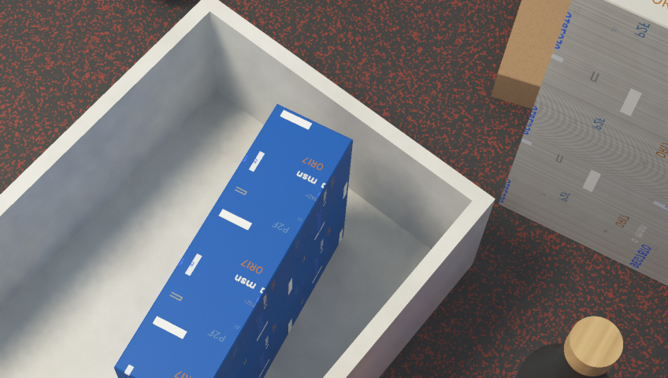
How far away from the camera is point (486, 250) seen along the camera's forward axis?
99.0 cm

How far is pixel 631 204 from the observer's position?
0.907 m

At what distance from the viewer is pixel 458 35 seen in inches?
42.23

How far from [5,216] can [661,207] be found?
450 mm

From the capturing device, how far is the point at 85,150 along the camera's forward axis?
0.905 meters

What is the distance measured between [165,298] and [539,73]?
38.3 centimetres

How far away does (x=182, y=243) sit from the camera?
38.61 inches

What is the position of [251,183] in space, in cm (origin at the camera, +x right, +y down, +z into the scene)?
(-5.3, -0.4, 82.5)

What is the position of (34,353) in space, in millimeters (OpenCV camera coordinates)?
(-220, 120, 940)

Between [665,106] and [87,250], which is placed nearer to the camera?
[665,106]

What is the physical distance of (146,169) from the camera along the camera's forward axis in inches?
39.62

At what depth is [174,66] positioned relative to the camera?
94.1 cm

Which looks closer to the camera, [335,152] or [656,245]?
[335,152]

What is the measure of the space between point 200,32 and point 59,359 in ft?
0.856

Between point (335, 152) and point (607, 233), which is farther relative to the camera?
point (607, 233)

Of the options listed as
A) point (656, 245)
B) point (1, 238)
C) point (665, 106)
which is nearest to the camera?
point (665, 106)

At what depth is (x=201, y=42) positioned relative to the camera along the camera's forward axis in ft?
3.132

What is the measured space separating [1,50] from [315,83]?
29.8 cm

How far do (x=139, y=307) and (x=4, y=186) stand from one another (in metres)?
0.150

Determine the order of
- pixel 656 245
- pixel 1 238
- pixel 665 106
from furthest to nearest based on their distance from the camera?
pixel 656 245 > pixel 1 238 > pixel 665 106

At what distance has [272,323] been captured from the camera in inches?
34.29

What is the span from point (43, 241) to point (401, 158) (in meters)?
0.270

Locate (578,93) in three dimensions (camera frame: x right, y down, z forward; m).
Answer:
(0.157, -0.062, 0.824)
